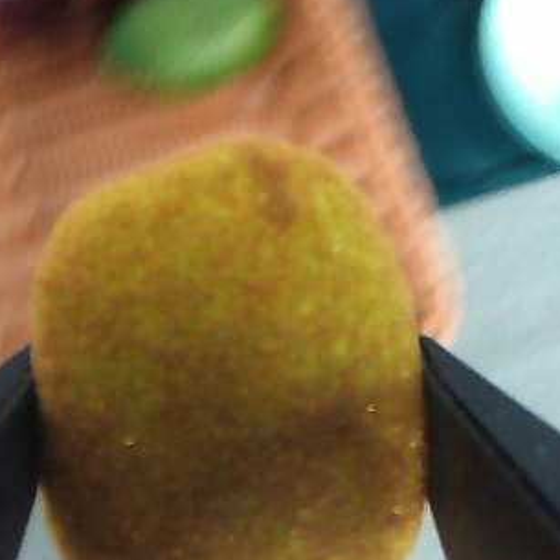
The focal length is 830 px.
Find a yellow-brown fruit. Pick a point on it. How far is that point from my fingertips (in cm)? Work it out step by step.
Where the fingertips would meet: at (239, 365), depth ~ 12.3 cm
Yellow-brown fruit: at (230, 366), depth ~ 10.2 cm
Ahead = object depth - fingertip depth = 10.2 - 12.3 = -2.1 cm
Right of the fingertips ~ -0.1 cm
Down from the fingertips ~ -0.5 cm
Distance = sqrt(ahead**2 + right**2 + down**2) = sqrt((-2.1)**2 + (-0.1)**2 + (-0.5)**2) = 2.2 cm
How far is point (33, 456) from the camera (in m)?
0.111
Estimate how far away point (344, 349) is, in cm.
10.3
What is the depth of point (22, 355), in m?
0.119
